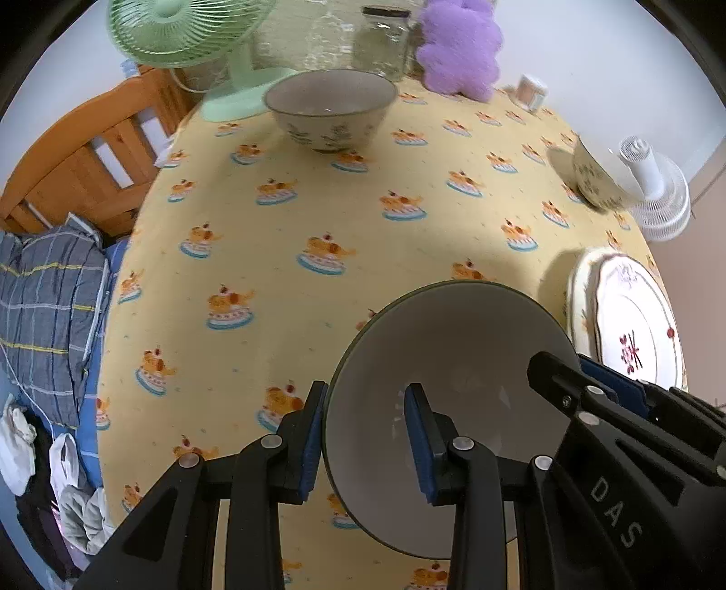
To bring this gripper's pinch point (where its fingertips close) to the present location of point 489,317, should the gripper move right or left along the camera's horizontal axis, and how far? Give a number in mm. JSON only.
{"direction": "right", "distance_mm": 57}

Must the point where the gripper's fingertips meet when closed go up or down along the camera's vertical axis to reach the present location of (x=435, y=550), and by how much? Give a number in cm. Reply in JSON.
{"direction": "down", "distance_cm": 6.3}

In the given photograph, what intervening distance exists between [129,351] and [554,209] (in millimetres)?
448

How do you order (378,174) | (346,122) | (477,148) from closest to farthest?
(346,122), (378,174), (477,148)

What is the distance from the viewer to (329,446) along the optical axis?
94 mm

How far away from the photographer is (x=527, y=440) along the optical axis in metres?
0.117

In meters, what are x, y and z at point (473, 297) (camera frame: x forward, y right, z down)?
(0.116, 0.047, -0.009)

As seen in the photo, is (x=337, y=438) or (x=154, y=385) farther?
(x=154, y=385)

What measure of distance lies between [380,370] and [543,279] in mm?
193

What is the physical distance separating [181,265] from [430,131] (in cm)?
30.9

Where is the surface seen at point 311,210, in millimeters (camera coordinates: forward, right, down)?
(222, -46, -91)

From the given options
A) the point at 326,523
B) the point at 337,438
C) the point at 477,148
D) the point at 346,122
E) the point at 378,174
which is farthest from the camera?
the point at 477,148

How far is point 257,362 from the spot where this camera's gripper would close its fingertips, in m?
0.086

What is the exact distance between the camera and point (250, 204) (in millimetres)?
222

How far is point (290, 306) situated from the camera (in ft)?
0.630

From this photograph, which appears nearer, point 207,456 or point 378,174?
point 207,456

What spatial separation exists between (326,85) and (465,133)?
0.598ft

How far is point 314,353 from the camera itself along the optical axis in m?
0.182

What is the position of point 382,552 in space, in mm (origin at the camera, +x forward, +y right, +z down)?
(137, 11, 157)

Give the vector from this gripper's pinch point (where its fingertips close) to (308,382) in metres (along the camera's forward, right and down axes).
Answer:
(0.045, -0.037, 0.008)

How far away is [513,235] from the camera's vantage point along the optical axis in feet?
0.752

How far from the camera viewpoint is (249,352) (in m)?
0.179

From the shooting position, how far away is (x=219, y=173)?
23.6cm

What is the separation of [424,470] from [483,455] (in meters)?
0.018

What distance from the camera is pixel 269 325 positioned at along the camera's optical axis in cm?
18.6

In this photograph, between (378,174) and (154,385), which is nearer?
(154,385)

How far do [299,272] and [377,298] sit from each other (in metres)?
0.061
